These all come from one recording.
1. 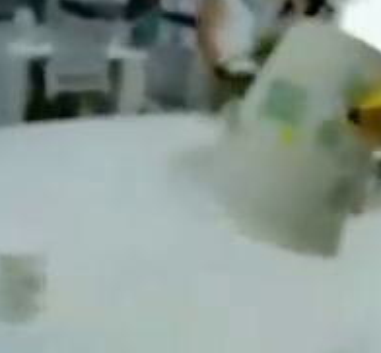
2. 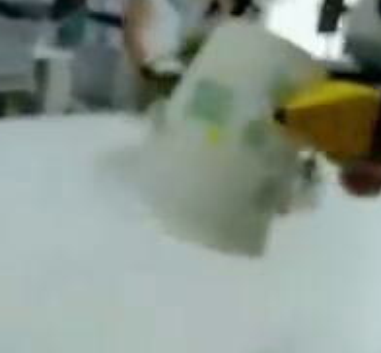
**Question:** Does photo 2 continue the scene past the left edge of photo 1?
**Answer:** no

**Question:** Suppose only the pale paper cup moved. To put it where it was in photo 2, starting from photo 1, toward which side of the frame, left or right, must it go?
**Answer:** left

